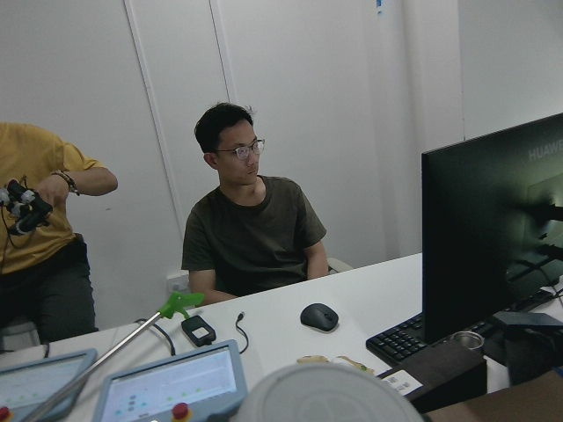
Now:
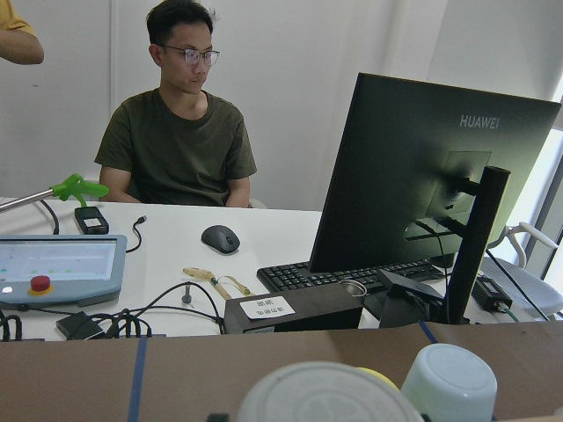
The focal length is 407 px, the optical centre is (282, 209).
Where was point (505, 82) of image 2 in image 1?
[543, 70]
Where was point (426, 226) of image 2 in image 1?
[525, 262]
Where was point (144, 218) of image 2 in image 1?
[243, 314]
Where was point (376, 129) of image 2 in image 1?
[451, 195]
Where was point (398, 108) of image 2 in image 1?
[466, 169]
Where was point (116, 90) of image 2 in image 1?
[176, 190]
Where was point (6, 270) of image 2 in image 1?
[146, 403]
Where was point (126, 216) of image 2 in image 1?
[226, 317]
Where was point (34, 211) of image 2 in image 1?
[148, 334]
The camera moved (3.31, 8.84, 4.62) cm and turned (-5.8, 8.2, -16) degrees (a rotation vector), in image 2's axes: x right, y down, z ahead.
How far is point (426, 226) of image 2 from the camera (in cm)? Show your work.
Same point in image 1: (525, 262)
Lens distortion: small
With the camera's turn undone = (525, 262) rotated by (5.8, -8.2, 16) degrees = (433, 271)
Shift in y = 271 - 226 = 45 px
Pixels from centre = 271 - 209 = 62 px
Depth = (focal length * move down - pixels from centre * move ahead) / shift = (407 * 8.84 - 62 * 4.62) / 45 = (3597.88 - 286.44) / 45 = 3311.44 / 45 = 73.6 cm
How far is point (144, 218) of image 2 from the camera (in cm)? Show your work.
Same point in image 1: (243, 314)
Lens distortion: small
With the camera's turn undone = (243, 314) rotated by (5.8, -8.2, 16) degrees = (163, 251)
Shift in y = 251 - 218 = 33 px
Pixels from centre = 251 - 209 = 42 px
Depth = (focal length * move down - pixels from centre * move ahead) / shift = (407 * 8.84 - 42 * 4.62) / 33 = (3597.88 - 194.04) / 33 = 3403.84 / 33 = 103.1 cm
